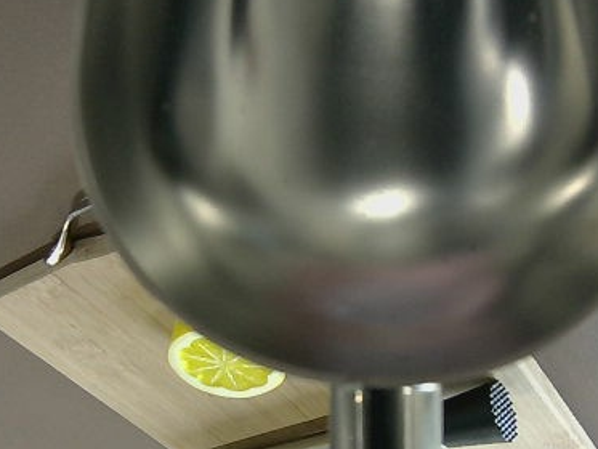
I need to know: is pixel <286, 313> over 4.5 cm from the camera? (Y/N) Y
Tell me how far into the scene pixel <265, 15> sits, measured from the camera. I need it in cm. 9.0 cm
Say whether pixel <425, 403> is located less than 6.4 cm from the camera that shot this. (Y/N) N
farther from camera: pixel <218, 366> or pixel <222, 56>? pixel <218, 366>
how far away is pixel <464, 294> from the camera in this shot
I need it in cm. 9.7 cm
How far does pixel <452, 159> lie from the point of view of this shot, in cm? 9.2 cm
